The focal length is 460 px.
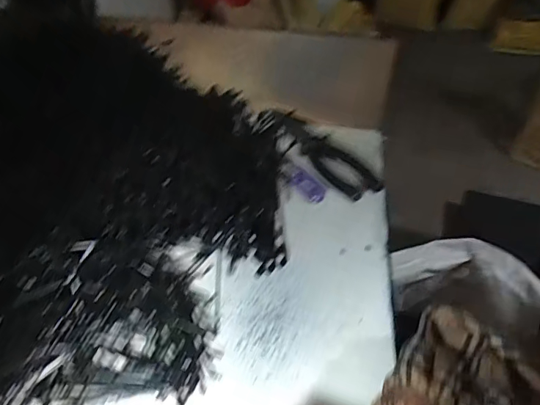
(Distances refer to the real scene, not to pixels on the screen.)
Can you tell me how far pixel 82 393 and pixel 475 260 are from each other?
68.3 cm

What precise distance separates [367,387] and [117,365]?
171 millimetres

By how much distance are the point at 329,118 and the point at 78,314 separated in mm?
397

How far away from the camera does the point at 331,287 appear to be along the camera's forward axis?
0.375 meters

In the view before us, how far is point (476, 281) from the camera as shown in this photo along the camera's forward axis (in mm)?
795

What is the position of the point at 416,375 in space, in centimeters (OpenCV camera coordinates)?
(7.7, 9.1, 24.2)

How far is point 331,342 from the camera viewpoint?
334 millimetres

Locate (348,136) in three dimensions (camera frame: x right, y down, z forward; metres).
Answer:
(0.093, -0.079, 0.549)

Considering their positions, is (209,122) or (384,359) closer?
(384,359)

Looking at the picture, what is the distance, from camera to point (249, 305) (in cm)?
35.8

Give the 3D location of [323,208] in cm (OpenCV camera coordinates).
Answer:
(5.2, 0.6, 44.3)

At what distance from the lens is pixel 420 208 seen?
163.4 centimetres

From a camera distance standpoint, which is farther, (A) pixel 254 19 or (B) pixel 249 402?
(A) pixel 254 19

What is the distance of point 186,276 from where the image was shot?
38.0 cm

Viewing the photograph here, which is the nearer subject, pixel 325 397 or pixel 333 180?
pixel 325 397

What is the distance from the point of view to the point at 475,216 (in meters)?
1.527

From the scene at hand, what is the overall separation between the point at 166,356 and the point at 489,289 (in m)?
0.636

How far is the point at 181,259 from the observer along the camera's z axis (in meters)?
0.393

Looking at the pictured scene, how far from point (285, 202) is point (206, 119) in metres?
0.130

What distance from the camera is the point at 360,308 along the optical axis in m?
0.355

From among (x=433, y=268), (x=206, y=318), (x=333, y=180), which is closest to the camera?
(x=206, y=318)

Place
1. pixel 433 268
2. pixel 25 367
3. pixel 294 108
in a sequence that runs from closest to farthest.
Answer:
pixel 25 367 < pixel 294 108 < pixel 433 268

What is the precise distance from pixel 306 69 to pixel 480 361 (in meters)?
0.396
